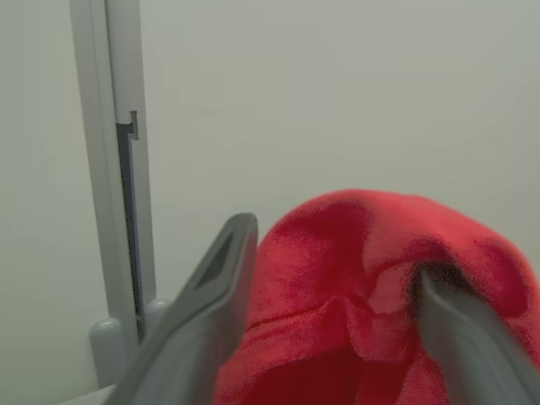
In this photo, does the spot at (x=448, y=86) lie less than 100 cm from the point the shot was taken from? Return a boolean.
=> True
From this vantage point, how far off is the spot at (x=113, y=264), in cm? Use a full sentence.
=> The camera sees the spot at (x=113, y=264) at a depth of 58.4 cm.
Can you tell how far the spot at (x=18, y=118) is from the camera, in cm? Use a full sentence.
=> Along the camera's viewing axis, the spot at (x=18, y=118) is 48.3 cm out.
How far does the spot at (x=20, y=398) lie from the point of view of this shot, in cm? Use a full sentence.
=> Measured from the camera, the spot at (x=20, y=398) is 58.6 cm away.
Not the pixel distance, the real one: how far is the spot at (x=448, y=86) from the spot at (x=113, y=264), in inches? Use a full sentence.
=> The real-world distance between the spot at (x=448, y=86) and the spot at (x=113, y=264) is approximately 23.2 in.
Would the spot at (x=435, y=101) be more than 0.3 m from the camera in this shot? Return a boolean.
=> True
